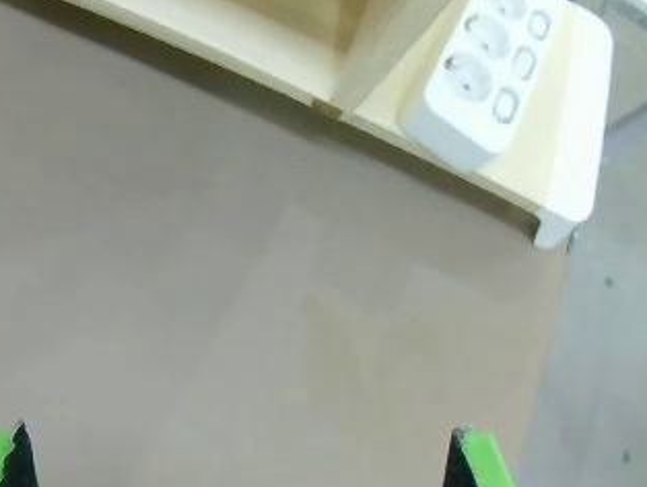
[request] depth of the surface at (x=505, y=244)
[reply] 580 millimeters.
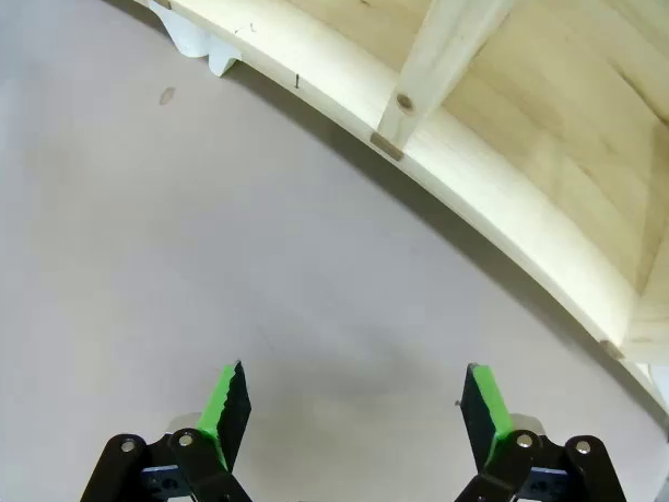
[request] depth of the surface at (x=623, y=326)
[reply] 199 millimeters.
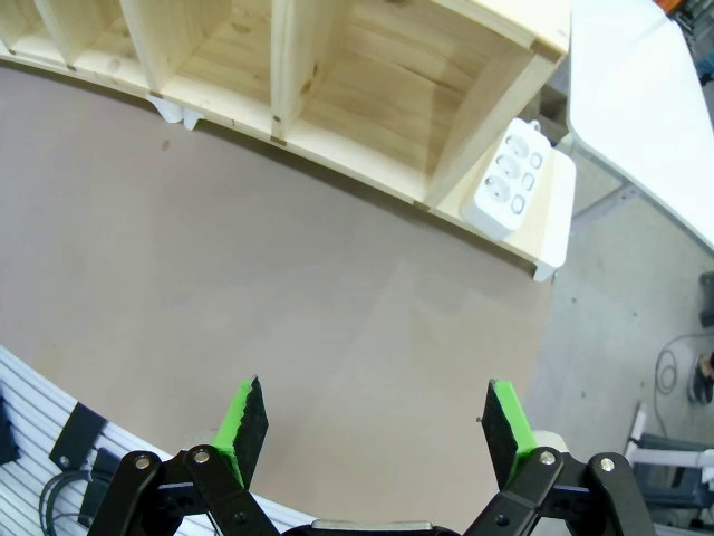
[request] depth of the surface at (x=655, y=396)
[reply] 1581 millimeters.
